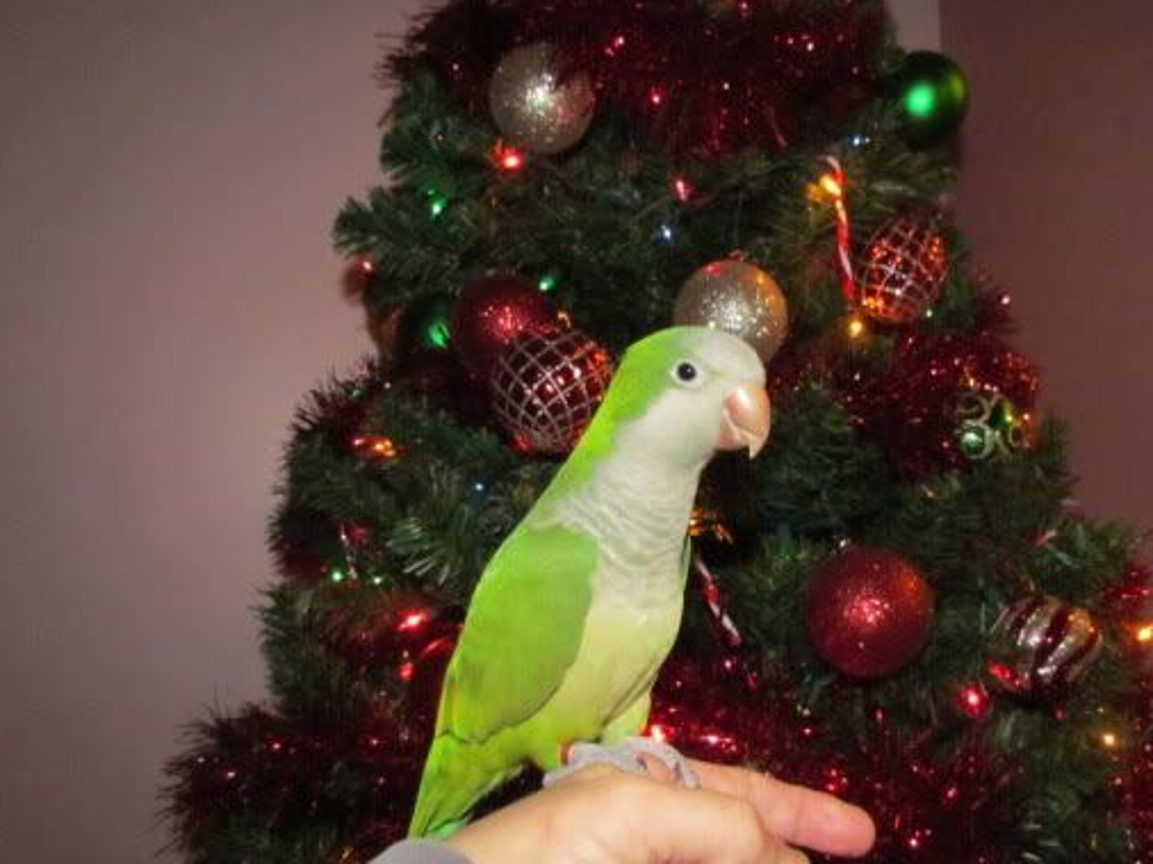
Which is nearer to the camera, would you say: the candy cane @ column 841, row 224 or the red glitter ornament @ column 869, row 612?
the red glitter ornament

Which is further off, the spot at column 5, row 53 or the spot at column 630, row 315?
the spot at column 5, row 53

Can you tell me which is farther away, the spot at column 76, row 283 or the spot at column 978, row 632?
the spot at column 76, row 283

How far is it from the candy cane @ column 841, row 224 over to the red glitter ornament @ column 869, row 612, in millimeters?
302 mm

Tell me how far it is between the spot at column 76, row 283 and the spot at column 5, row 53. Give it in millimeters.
237 mm

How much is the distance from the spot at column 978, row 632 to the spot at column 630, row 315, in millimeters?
349 mm

